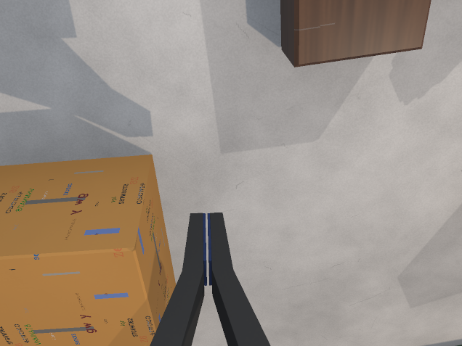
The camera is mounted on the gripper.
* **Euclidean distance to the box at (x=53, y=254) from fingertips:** 5.8 cm
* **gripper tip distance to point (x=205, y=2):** 9.0 cm
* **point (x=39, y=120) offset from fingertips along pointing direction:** 4.8 cm
